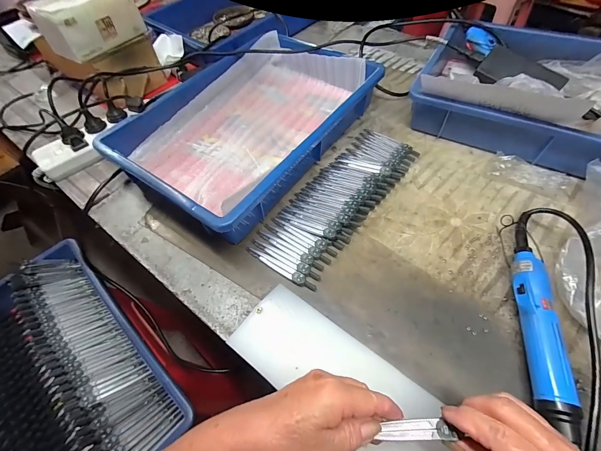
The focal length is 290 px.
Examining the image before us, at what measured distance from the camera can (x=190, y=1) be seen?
2.619ft

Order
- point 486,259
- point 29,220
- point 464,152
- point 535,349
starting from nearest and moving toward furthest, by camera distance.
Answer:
point 535,349 < point 486,259 < point 464,152 < point 29,220

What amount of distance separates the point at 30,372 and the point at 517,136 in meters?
0.828

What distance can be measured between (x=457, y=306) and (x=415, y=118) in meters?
0.329

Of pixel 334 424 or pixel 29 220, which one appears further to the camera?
pixel 29 220

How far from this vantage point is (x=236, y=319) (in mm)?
353

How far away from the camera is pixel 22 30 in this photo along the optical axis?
1.885 ft

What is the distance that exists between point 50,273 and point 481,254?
0.696 m

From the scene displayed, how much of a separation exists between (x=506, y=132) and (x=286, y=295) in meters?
0.413

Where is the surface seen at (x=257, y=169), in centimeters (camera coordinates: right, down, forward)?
(-7.1, -9.3, 47.7)

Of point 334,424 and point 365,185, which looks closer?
point 334,424

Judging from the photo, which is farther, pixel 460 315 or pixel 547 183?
pixel 547 183

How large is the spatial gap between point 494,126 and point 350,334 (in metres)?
0.384

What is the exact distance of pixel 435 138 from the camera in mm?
513

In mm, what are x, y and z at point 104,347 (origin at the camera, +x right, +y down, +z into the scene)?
(-307, 191, 451)

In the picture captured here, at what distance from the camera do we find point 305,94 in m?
0.583

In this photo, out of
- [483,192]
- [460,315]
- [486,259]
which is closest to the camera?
[460,315]

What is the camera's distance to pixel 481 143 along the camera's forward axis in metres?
0.479

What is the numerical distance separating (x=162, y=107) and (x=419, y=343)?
53.0 centimetres

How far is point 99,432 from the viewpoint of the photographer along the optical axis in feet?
1.157

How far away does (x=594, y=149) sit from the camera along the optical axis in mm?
389

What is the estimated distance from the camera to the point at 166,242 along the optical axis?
41.7cm

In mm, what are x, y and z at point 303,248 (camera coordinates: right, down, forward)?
(4, 32, 397)
